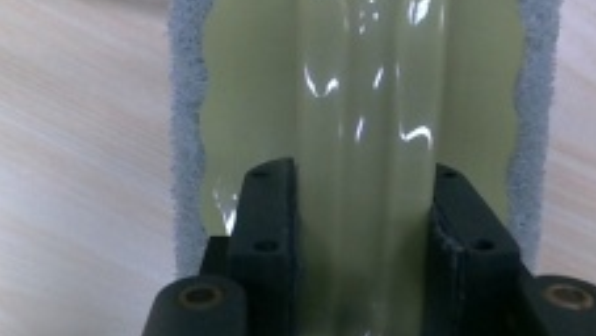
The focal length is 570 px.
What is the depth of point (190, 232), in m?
0.131
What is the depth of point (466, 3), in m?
0.098
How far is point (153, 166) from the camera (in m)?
0.219
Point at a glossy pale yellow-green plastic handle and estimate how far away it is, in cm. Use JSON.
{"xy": [363, 35], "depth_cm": 8.4}
